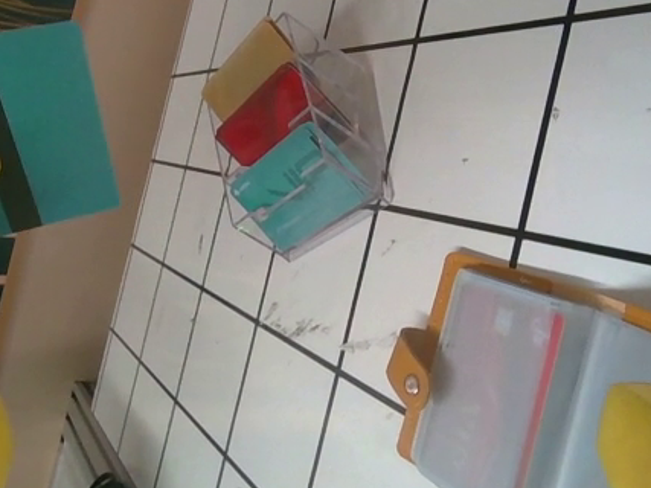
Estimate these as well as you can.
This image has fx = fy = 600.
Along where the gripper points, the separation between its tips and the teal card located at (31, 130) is 15.4 cm.
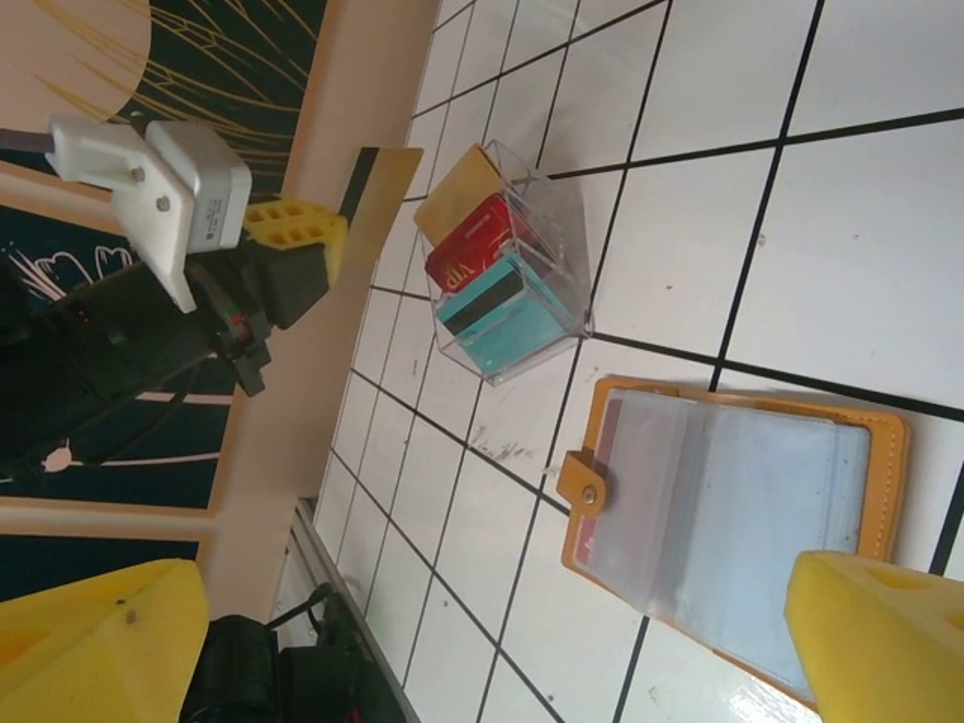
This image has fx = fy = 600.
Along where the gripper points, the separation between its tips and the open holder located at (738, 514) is 11.3 cm.
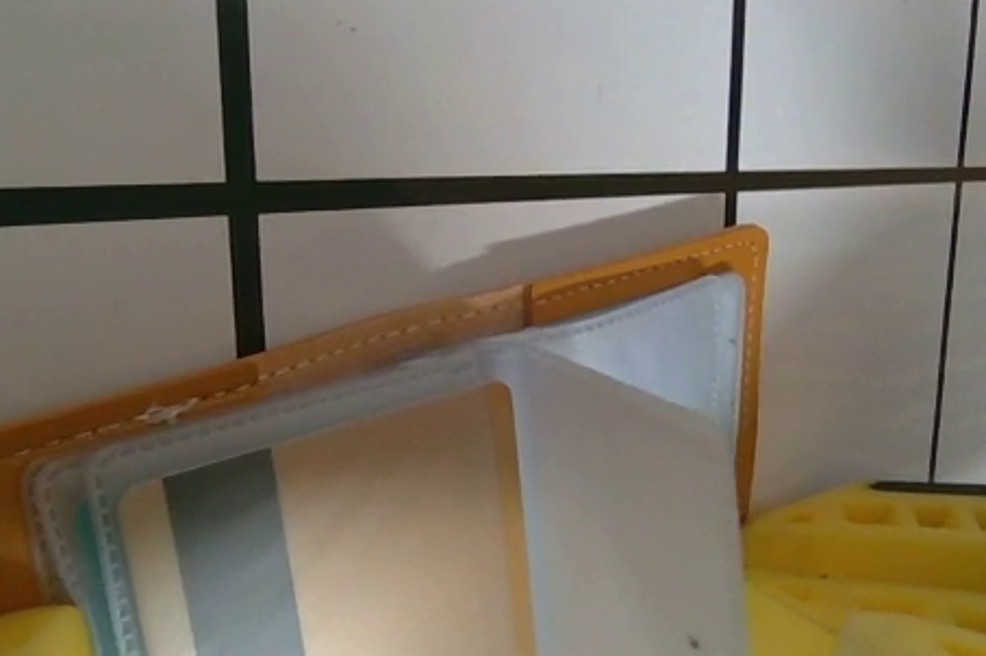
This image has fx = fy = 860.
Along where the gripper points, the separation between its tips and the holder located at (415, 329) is 3.9 cm.
